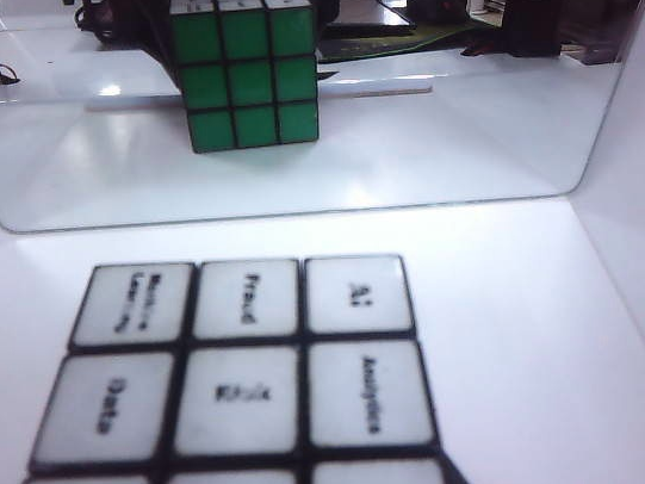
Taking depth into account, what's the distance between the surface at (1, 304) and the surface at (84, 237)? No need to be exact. 32 mm
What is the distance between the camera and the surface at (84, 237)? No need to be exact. 179 mm
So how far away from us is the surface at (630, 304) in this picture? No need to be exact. 168 mm
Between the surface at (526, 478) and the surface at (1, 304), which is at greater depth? the surface at (1, 304)
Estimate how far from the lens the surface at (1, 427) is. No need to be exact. 134 mm
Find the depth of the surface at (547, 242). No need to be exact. 186 mm
